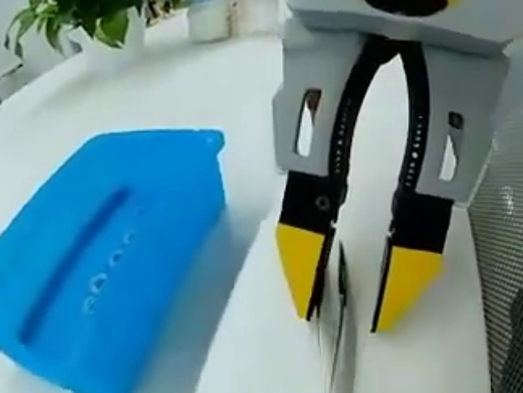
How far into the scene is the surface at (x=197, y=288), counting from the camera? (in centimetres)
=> about 18.3 centimetres
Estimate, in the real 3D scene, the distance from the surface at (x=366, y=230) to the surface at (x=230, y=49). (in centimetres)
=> about 51.6 centimetres
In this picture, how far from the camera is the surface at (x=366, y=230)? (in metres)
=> about 0.201 metres
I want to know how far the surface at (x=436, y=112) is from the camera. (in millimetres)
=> about 106 millimetres
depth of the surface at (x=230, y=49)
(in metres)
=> about 0.601 metres
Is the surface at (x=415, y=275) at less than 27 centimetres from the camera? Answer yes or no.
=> yes
